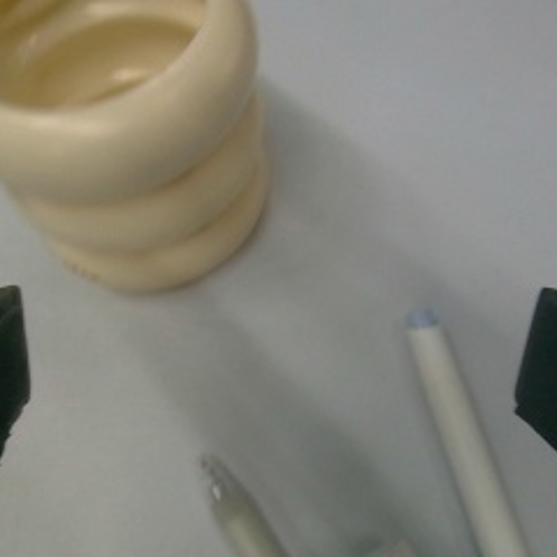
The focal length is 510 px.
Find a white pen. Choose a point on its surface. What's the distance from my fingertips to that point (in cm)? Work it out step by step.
Where the fingertips would meet: pixel (259, 307), depth ≈ 11.2 cm
White pen: pixel (458, 423), depth ≈ 17.3 cm
Ahead = object depth - fingertip depth = 17.3 - 11.2 = 6.1 cm
Right of the fingertips ≈ 7.3 cm
Down from the fingertips ≈ 4.4 cm
Straight-line distance = √(ahead² + right² + down²) = √(6.1² + 7.3² + 4.4²) = 10.5 cm
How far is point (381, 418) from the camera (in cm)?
18.3
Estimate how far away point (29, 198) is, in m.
0.16
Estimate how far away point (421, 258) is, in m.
0.21
